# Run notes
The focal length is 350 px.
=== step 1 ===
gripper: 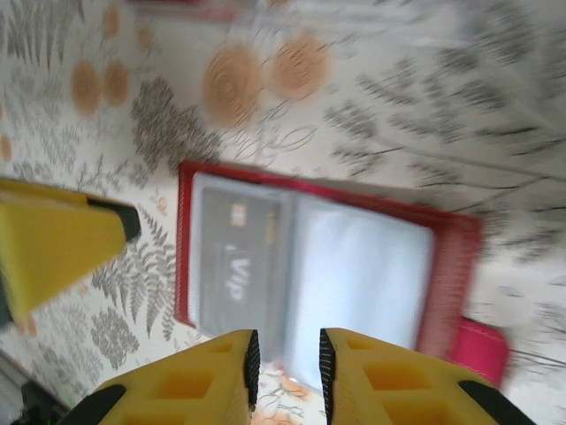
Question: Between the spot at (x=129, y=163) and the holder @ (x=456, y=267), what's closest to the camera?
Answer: holder @ (x=456, y=267)

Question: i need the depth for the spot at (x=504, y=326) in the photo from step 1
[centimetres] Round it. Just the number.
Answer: 13

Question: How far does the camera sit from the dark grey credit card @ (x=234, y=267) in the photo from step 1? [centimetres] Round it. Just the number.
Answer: 18

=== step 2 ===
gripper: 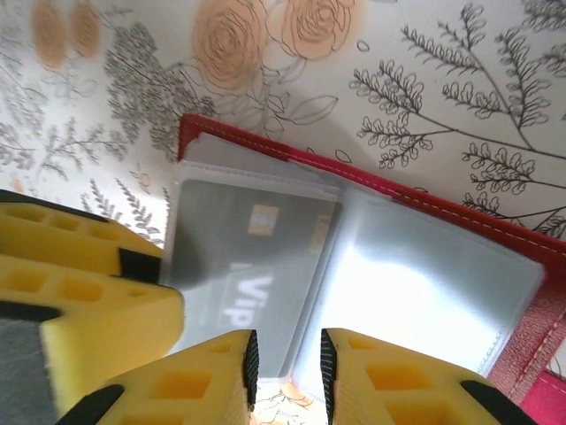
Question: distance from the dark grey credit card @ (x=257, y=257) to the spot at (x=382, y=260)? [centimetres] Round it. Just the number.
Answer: 4

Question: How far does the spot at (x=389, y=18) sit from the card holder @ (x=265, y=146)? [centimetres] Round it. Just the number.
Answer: 6

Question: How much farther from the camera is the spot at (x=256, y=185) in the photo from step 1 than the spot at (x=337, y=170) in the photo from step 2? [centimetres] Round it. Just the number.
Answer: 5

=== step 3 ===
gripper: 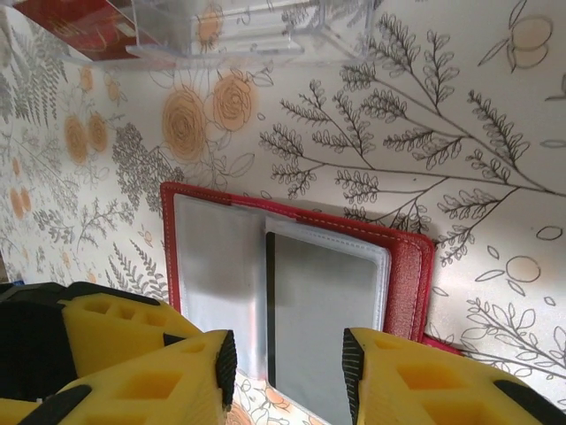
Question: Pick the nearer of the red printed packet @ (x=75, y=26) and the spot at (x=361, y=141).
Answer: spot at (x=361, y=141)

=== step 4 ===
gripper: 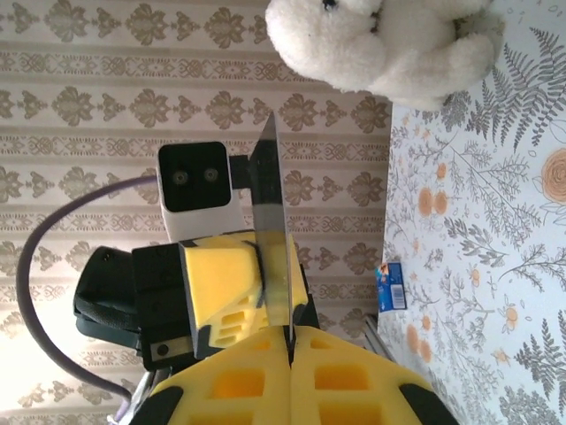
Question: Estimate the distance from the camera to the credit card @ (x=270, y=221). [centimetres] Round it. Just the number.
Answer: 10

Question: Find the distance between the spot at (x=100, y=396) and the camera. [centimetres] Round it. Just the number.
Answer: 72

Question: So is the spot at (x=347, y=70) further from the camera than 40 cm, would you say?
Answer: nope

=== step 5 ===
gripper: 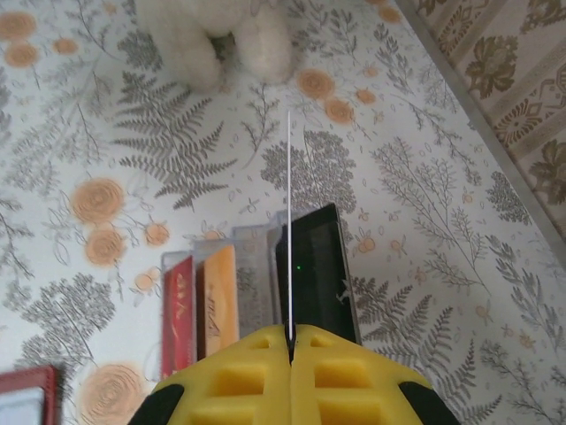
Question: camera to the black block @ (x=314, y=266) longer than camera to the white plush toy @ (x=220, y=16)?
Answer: nope

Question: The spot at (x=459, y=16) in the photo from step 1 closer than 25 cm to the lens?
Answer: yep

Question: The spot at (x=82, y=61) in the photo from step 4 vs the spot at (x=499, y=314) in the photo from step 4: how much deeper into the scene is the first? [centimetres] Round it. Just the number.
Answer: 28

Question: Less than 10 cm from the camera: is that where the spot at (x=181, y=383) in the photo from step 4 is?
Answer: yep

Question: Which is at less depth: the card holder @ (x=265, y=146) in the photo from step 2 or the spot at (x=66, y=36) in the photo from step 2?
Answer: card holder @ (x=265, y=146) in the photo from step 2

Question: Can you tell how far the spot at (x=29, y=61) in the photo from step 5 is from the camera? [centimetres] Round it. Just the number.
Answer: 32

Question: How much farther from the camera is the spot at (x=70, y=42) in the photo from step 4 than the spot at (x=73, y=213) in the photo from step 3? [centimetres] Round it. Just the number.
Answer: 27

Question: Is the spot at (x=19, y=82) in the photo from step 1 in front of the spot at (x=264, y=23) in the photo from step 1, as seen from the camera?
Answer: nope

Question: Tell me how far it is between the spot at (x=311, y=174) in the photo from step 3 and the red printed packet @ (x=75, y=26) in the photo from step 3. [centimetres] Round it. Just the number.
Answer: 15

